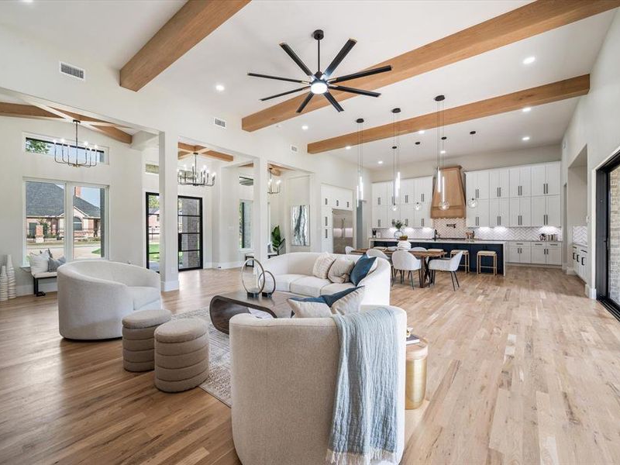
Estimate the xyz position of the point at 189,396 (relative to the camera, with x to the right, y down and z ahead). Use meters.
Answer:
(-0.90, 1.21, 2.10)

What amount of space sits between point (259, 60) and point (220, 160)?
15.3 feet

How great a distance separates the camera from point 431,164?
35.1 ft

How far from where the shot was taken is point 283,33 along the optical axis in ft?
12.2

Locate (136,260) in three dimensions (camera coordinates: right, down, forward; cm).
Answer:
(-424, 69, 689)

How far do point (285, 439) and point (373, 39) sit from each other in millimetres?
4445

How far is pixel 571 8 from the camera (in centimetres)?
315

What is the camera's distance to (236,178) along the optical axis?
9138 millimetres

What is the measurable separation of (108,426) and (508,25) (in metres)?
5.30

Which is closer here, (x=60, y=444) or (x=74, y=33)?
(x=60, y=444)

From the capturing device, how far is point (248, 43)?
3908 millimetres

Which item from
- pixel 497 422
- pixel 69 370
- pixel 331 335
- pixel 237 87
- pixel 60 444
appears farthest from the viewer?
pixel 237 87

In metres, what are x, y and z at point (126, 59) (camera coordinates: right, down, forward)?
(-2.82, -2.66, 4.33)

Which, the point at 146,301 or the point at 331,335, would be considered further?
the point at 146,301

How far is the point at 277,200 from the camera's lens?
10.2m

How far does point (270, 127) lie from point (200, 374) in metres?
6.27

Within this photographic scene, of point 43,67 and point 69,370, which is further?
point 43,67

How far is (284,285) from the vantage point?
430 cm

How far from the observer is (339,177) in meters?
10.2

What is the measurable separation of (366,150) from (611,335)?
23.4 ft

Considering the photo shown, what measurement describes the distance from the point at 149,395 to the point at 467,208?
33.3 ft

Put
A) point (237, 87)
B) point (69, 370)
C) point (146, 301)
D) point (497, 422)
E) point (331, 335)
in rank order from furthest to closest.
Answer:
point (237, 87) → point (146, 301) → point (69, 370) → point (497, 422) → point (331, 335)

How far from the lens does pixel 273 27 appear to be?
3603 mm
